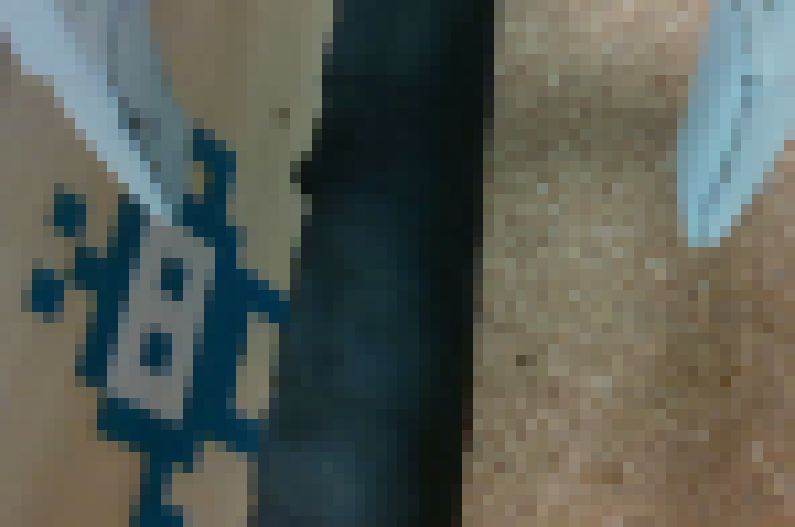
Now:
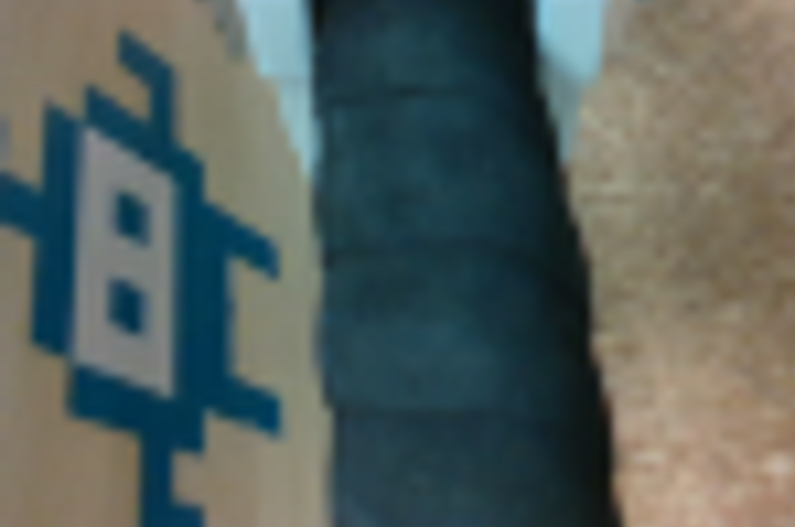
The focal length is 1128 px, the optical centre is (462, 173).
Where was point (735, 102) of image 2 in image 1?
out of view
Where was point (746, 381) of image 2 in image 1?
out of view
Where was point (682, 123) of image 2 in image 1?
out of view
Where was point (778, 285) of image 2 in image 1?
out of view
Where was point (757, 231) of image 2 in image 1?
out of view
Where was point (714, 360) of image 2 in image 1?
out of view
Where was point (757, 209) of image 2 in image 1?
out of view
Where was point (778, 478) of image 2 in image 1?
out of view
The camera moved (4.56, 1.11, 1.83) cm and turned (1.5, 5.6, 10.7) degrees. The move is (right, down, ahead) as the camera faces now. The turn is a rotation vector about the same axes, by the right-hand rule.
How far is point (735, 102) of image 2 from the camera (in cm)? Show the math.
Match in image 1: out of view, so can't triangulate
Depth by eye ≈ 28.2 cm
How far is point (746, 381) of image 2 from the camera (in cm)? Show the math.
Match in image 1: out of view, so can't triangulate
Depth by eye ≈ 25.6 cm
